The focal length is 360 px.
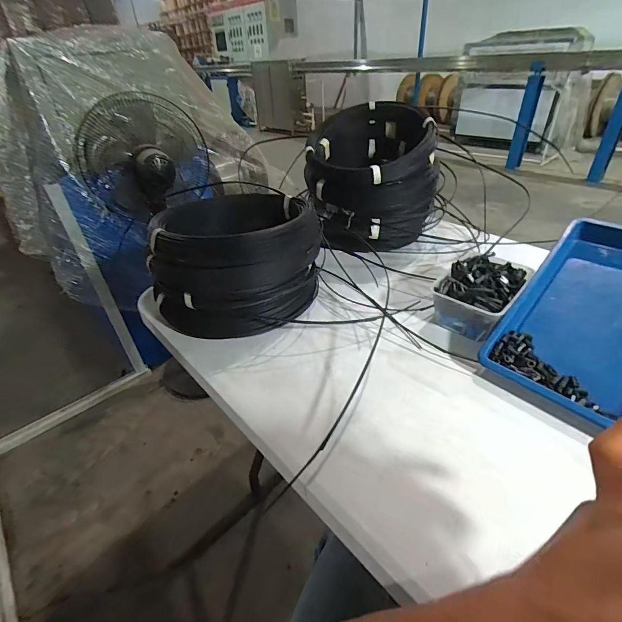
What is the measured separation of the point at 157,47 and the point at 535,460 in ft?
4.659

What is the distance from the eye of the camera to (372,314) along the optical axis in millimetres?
634

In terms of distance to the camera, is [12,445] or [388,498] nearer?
[388,498]

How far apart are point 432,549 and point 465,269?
0.431 m

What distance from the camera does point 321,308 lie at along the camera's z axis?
672 millimetres

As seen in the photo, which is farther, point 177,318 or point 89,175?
point 89,175

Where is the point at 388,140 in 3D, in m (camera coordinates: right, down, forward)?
(0.190, -0.420, 0.877)

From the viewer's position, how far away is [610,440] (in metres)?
0.233

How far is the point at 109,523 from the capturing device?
3.539ft

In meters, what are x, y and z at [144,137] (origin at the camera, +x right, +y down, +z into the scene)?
(-0.549, -0.570, 1.172)

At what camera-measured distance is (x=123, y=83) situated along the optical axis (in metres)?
1.072

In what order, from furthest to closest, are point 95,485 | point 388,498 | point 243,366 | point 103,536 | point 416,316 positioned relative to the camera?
point 95,485 > point 103,536 > point 416,316 > point 243,366 > point 388,498

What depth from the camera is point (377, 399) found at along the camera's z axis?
49.5 cm

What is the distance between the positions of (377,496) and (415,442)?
8.5 centimetres

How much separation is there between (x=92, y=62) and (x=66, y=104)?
0.455 feet

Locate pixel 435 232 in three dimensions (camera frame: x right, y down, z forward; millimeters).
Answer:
(309, -193, 880)

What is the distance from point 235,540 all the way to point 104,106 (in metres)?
1.355

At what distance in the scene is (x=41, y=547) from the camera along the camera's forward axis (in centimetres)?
103.1

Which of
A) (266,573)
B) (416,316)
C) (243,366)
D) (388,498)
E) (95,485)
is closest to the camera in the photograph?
(388,498)

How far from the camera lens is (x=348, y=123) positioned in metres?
0.851

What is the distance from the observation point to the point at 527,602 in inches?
8.19

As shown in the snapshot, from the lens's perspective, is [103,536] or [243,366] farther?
[103,536]

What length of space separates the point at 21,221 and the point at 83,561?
0.978m
